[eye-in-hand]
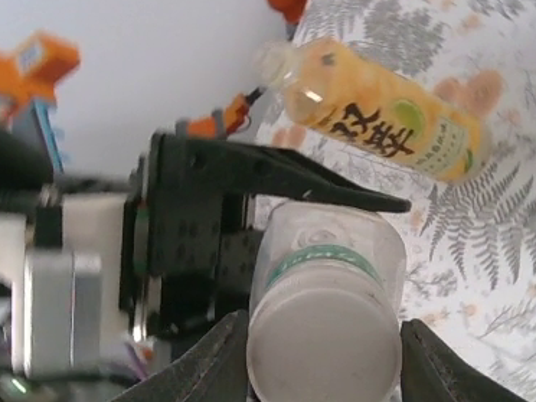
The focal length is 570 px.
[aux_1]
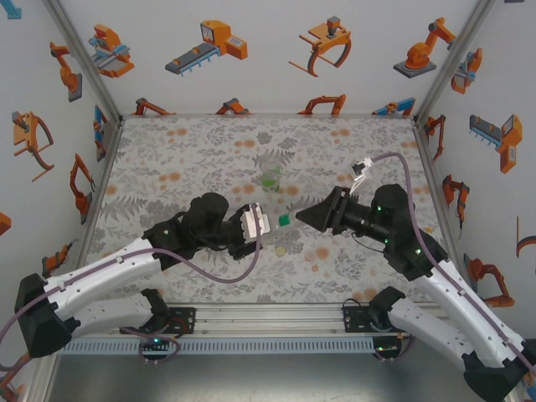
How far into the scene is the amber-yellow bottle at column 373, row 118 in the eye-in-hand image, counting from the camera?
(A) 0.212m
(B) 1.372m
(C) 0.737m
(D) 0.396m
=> D
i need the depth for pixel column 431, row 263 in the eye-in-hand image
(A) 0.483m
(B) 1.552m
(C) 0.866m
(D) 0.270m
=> A
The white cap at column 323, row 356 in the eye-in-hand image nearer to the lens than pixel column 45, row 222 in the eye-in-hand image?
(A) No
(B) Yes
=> B
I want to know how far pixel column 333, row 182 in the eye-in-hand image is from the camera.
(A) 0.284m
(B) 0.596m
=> A
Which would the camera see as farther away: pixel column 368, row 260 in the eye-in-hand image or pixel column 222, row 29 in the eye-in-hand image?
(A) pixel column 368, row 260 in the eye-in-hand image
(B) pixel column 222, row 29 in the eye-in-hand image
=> B
